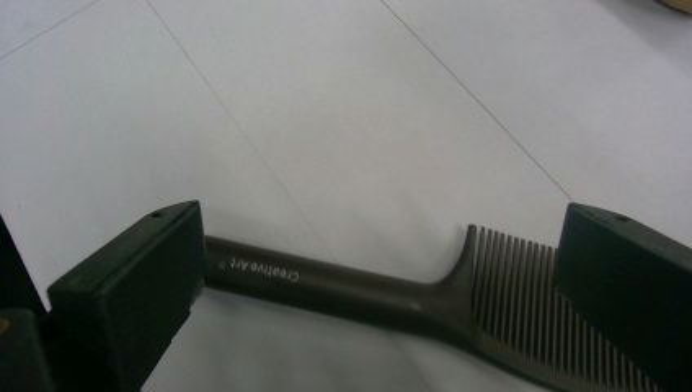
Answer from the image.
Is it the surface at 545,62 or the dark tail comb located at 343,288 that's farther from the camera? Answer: The surface at 545,62
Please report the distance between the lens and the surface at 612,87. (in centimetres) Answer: Around 15.6 centimetres
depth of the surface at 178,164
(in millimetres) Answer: Around 159 millimetres
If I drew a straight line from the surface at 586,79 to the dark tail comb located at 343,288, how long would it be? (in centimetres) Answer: Around 14.1 centimetres
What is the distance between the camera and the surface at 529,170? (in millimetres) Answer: Around 150 millimetres
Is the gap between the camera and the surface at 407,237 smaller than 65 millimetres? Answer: No
